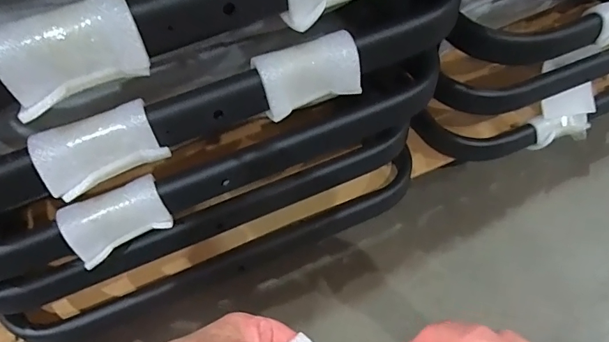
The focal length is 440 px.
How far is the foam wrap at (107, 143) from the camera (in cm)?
31.4
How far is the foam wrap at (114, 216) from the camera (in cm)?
37.4
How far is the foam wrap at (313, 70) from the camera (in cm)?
35.1
